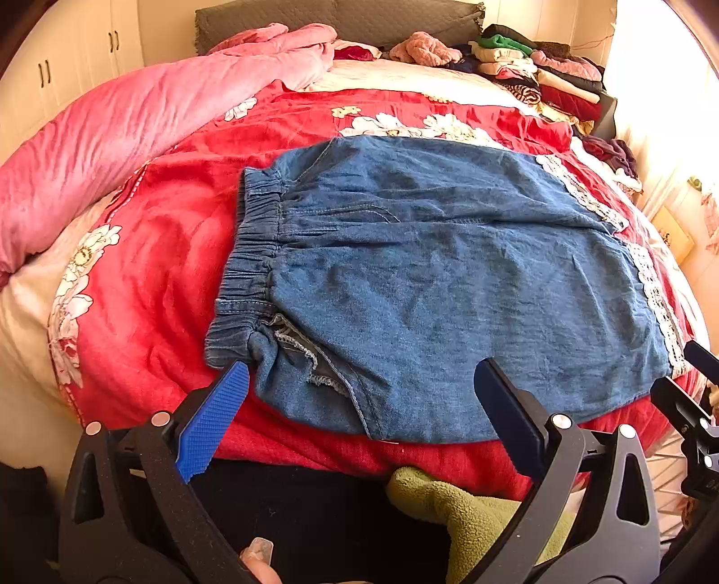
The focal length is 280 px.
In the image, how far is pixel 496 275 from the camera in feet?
0.664

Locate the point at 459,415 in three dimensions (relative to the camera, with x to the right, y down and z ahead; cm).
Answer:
(5.9, 7.6, 14.2)

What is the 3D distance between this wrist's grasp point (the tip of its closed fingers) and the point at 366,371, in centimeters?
1.5

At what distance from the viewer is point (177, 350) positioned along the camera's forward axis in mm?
162

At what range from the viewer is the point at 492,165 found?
12.49 inches

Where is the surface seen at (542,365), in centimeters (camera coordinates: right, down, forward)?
(13.4, 5.7, 16.4)

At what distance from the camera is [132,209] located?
0.867ft

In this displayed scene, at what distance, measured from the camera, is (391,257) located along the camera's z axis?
202 mm

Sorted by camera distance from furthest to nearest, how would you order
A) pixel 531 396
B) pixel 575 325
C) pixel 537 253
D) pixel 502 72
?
pixel 502 72, pixel 537 253, pixel 575 325, pixel 531 396

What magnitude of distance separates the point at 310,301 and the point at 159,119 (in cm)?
46.9

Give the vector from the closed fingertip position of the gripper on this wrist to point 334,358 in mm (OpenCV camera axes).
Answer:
(-13, 4, 15)

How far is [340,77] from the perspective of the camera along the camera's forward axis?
0.784 metres

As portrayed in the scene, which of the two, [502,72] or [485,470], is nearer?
[485,470]

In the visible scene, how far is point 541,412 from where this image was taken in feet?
0.210

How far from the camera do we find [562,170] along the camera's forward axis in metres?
0.366

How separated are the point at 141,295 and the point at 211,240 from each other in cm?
8.3

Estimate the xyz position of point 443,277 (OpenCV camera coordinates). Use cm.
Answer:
(6.2, -0.7, 19.7)

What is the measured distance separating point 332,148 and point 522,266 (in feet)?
0.759

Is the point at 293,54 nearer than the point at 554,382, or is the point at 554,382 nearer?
the point at 554,382

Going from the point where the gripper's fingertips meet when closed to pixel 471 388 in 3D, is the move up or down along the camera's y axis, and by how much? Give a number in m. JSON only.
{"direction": "down", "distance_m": 0.029}

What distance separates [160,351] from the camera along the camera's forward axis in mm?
160

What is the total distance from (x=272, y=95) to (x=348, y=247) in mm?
551

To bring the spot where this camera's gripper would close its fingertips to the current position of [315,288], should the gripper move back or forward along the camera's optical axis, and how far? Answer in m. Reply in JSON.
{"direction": "forward", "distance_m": 0.048}

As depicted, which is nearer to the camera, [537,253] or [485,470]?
[485,470]

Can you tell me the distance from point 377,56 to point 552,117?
1171mm

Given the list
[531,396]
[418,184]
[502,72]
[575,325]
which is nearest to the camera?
[531,396]

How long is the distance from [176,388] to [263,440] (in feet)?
0.219
